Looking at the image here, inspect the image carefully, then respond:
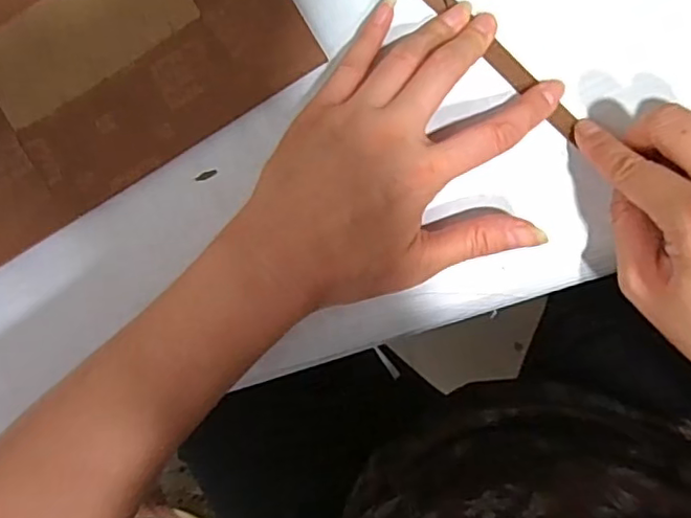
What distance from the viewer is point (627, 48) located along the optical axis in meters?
0.32

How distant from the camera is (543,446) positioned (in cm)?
39.2

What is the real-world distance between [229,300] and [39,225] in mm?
152

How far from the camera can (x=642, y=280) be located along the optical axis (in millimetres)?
282

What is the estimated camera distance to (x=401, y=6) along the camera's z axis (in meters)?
0.32

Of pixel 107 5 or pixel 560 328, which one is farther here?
pixel 560 328

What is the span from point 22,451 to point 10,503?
2.0cm

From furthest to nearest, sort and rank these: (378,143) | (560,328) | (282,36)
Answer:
1. (560,328)
2. (282,36)
3. (378,143)

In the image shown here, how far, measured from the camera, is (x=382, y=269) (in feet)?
0.97

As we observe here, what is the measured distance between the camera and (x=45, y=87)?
0.34 metres

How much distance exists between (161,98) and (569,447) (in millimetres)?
309

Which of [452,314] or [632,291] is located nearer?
[632,291]

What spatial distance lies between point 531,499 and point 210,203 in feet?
0.76

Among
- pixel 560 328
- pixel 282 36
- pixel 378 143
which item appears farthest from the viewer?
pixel 560 328

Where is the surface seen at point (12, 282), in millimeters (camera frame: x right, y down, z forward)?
(-200, 13, 361)

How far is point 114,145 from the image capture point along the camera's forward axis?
33.8 centimetres

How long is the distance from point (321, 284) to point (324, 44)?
0.13 metres

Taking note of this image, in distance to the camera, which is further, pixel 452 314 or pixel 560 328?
pixel 560 328

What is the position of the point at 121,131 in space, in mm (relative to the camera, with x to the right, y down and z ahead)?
(-127, -73, 338)

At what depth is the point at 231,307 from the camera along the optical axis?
27.5cm

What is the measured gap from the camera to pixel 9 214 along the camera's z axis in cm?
34.8

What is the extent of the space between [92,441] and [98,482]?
0.02m

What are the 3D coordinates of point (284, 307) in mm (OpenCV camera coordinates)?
(-29, 20, 283)
